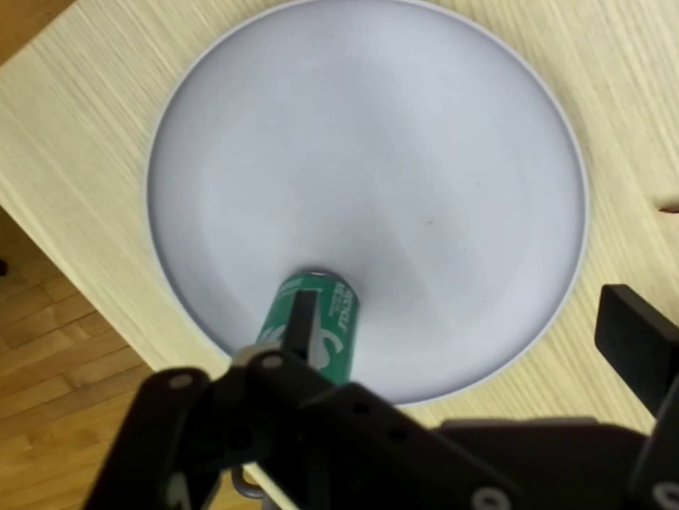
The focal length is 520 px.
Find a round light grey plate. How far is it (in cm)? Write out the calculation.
Position in the image: (368, 178)
Opposite edges: (158, 126), (580, 256)
Size in pixels = sqrt((580 - 158)^2 + (256 - 126)^2) = 442 px
Physical size ≈ 25.8 cm
Distance = focal length * physical size / size in pixels = 520 * 25.8 / 442 = 30.4 cm
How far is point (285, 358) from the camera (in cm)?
11.8
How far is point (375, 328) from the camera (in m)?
0.350
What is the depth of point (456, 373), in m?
0.357
